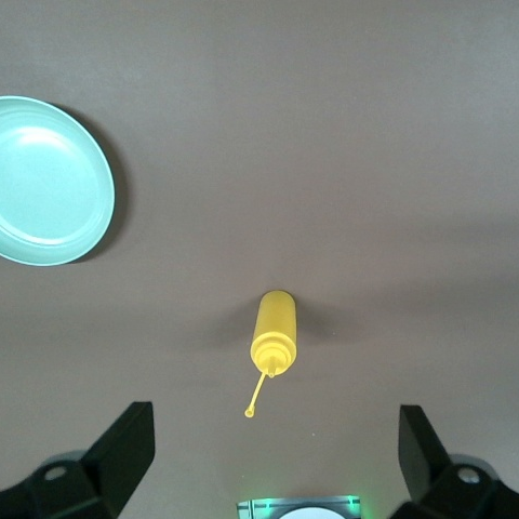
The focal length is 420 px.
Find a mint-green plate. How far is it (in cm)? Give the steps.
Pixel: (37, 202)
Endpoints: (36, 101), (36, 264)
Apparent size = 264 − 101 = 163 px
Physical size ≈ 19.5 cm
Depth = focal length × physical size ÷ apparent size = 420 × 19.5 ÷ 163 = 50.2 cm
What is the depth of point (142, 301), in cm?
56.2
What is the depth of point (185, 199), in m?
0.52
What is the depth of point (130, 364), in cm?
59.0
